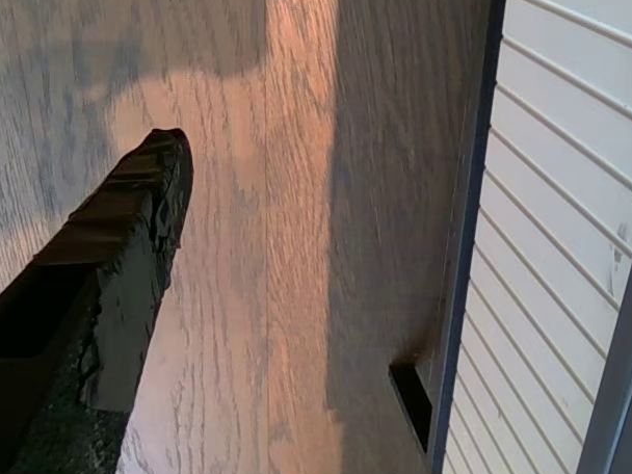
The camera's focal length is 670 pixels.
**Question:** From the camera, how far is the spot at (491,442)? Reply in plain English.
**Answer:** Depth: 0.339 m.

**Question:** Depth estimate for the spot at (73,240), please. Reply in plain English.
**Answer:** Roughly 0.100 m from the viewpoint.

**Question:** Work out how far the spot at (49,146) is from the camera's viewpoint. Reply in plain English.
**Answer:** It's 0.395 m away.

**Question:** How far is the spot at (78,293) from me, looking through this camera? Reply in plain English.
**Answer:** Roughly 0.090 m from the viewpoint.

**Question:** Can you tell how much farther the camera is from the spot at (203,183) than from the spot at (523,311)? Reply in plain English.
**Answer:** About 0.133 m further away.

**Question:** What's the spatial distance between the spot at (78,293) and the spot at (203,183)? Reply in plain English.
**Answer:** About 0.339 m apart.

